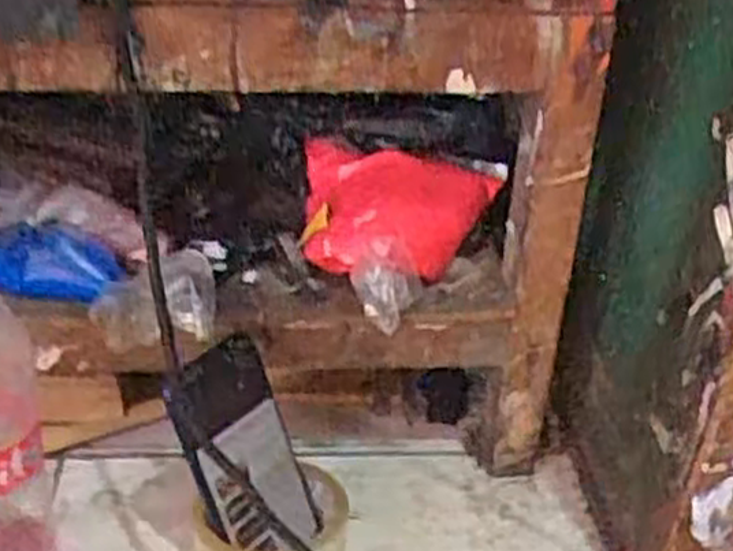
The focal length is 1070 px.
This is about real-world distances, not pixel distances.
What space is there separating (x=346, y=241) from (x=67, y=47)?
198 millimetres

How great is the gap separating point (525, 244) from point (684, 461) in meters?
0.173

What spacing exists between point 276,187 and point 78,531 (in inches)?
10.38

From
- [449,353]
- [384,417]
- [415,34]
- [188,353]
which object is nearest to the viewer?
[415,34]

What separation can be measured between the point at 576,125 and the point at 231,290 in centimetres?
23.5

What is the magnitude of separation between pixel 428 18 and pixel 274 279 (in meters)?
0.207

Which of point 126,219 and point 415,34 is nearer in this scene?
point 415,34

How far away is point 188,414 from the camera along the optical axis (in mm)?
649

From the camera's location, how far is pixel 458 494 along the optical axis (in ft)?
2.472

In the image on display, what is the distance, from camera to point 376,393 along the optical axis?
2.678 ft

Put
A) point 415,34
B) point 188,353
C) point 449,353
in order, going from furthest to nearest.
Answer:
point 449,353 → point 188,353 → point 415,34

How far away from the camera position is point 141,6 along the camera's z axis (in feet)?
1.851

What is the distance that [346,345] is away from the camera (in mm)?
705

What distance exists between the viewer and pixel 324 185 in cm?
74.3

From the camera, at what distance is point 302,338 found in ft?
2.289

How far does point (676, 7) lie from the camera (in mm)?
600

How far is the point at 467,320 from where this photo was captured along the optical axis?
69.2cm

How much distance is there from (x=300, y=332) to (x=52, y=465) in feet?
0.686

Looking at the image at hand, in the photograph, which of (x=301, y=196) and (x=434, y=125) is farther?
(x=301, y=196)

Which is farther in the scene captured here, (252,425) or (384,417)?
(384,417)

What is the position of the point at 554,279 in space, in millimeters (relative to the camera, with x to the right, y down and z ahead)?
(119, 3, 672)

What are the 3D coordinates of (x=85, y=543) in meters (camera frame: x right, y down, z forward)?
(-0.182, 0.174, 0.691)

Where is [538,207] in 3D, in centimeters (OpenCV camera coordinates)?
(10.7, -4.2, 66.7)
